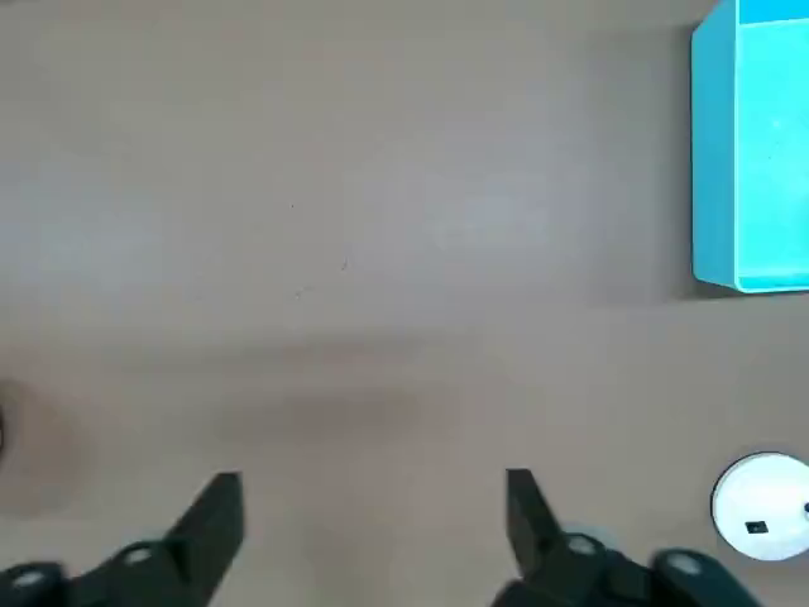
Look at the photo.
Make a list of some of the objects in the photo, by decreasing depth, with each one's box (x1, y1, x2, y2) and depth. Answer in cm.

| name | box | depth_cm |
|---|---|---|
| white round disc | [712, 453, 809, 561] | 61.1 |
| blue plastic bin | [691, 0, 809, 292] | 57.2 |

